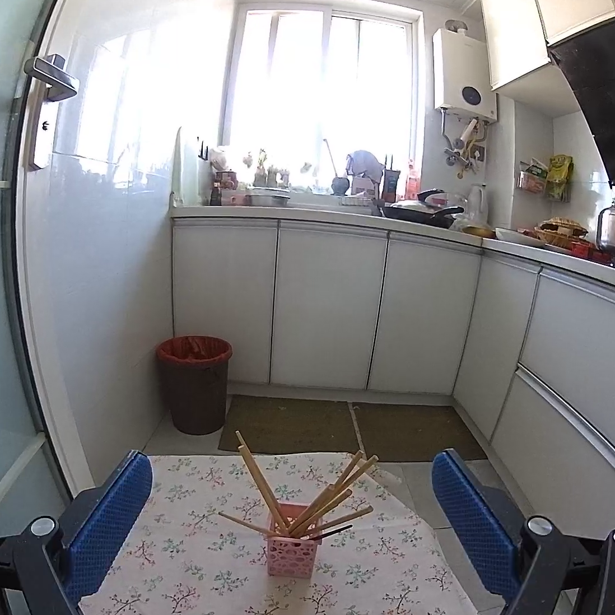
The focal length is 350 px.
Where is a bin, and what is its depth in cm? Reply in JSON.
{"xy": [192, 365], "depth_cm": 107.5}
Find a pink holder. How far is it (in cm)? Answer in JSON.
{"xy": [289, 557], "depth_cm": 43.2}
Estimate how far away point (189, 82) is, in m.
0.984
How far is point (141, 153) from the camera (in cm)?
81.2
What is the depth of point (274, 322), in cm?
131.9
